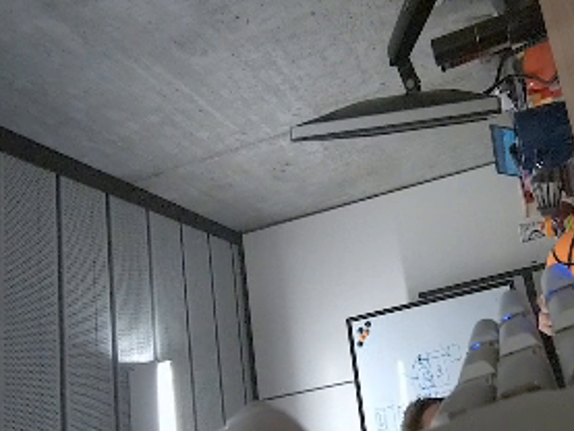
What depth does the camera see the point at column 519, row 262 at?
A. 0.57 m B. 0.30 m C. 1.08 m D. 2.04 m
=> D
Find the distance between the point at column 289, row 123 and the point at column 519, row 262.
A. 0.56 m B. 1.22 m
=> B
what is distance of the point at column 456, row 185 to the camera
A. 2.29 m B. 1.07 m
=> A
